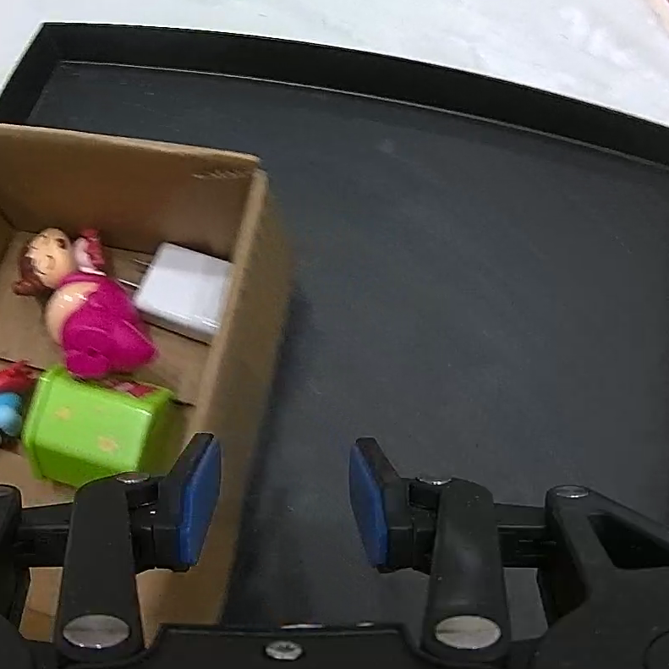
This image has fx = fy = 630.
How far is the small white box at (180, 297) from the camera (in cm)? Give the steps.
Real size ~ 3.8 cm
Opposite edges: (170, 329), (196, 252)
Size in the image = sqrt((196 - 170)**2 + (329 - 252)**2) = 81 px
Distance from the camera = focal length * real size / size in the image = 630 * 3.8 / 81 = 29.6 cm
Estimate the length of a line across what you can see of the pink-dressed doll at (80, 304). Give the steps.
Real size ~ 3.6 cm
Opposite edges: (46, 323), (118, 284)
Size in the image = sqrt((118 - 46)**2 + (323 - 284)**2) = 82 px
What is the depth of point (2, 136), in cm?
23.8
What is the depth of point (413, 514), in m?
0.096
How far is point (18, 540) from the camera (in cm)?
8.4
